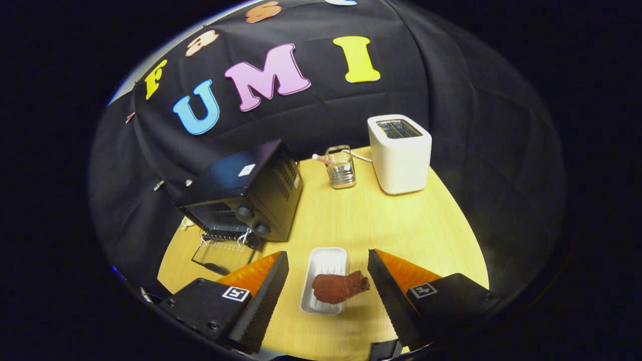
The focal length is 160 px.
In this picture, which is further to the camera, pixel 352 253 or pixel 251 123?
pixel 251 123

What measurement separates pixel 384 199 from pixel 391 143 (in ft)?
0.55

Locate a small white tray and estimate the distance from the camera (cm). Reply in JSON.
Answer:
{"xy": [328, 261], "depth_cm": 27.3}

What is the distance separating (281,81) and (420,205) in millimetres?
741

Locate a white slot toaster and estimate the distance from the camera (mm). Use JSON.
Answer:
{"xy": [399, 153], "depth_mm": 295}

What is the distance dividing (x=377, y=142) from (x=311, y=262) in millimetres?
308

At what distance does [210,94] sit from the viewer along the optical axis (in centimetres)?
53.3

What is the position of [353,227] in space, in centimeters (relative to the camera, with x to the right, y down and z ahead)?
(6.3, 10.3, 35.3)

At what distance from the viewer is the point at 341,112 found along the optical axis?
66.8 centimetres

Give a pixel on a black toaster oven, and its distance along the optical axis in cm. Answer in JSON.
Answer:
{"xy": [251, 193], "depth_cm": 27.5}

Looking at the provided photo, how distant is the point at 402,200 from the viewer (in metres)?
0.37

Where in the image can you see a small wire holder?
(341,167)

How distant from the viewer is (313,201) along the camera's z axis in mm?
462

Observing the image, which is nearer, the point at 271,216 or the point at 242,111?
the point at 271,216

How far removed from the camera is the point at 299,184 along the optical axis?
0.49m

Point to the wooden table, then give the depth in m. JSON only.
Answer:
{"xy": [361, 220], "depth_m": 0.361}

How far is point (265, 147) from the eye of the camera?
39.8cm

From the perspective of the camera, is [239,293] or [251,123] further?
[251,123]

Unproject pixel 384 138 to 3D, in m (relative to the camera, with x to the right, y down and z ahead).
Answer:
(0.123, -0.117, 0.312)

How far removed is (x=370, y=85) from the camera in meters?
0.58

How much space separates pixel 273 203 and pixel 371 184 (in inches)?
10.57

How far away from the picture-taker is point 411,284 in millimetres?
74
